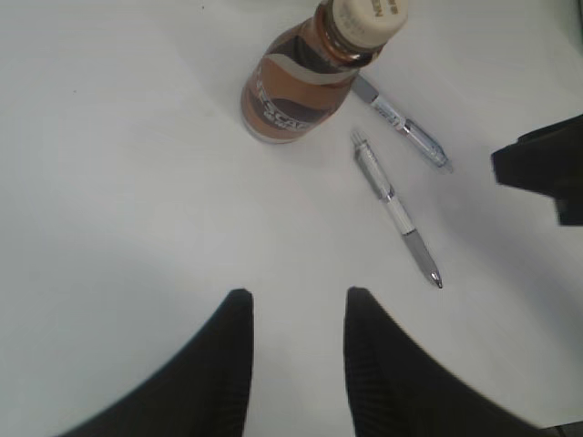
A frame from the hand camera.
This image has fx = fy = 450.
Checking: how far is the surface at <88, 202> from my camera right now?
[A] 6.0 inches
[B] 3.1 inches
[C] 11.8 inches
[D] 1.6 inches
C
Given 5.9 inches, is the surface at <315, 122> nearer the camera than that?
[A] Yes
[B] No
B
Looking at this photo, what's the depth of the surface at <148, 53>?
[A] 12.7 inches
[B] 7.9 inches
A
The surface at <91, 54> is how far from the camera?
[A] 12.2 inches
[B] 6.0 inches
A
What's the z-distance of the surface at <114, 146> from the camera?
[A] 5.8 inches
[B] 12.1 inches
B
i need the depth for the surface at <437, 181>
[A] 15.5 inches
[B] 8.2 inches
A
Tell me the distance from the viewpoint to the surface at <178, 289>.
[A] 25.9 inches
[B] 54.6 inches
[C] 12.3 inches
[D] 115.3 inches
C
